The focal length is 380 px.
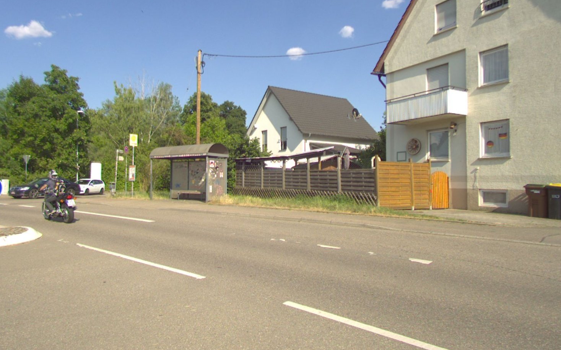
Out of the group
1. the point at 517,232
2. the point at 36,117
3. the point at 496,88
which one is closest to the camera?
the point at 517,232

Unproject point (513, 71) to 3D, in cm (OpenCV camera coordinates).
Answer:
(825, -359, 1442)

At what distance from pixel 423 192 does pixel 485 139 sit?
297cm

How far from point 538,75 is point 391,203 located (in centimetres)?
636

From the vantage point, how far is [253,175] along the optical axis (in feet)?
69.3

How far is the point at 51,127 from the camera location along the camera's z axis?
3562 centimetres

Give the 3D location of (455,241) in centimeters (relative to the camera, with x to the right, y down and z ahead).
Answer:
(375, 140, 867)

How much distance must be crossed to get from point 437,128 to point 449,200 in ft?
10.0

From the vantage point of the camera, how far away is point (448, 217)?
43.7ft

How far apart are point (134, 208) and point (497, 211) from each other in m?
14.6

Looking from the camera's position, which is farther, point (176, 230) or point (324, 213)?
point (324, 213)

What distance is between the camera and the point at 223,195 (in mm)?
17912

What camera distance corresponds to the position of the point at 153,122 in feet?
198

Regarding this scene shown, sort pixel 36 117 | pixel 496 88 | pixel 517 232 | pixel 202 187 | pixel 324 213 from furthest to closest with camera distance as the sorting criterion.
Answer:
pixel 36 117 > pixel 202 187 > pixel 496 88 > pixel 324 213 > pixel 517 232

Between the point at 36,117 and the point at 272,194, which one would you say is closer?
the point at 272,194

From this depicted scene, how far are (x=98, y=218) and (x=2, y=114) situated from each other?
92.2 feet

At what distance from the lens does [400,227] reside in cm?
1054

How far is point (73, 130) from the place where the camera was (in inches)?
1462

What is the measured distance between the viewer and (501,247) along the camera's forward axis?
325 inches

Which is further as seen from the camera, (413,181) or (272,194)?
(272,194)

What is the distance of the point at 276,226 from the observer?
11266 millimetres

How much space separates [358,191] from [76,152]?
1286 inches

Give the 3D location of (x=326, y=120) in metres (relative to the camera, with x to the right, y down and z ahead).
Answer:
(4.40, -5.17, 37.57)
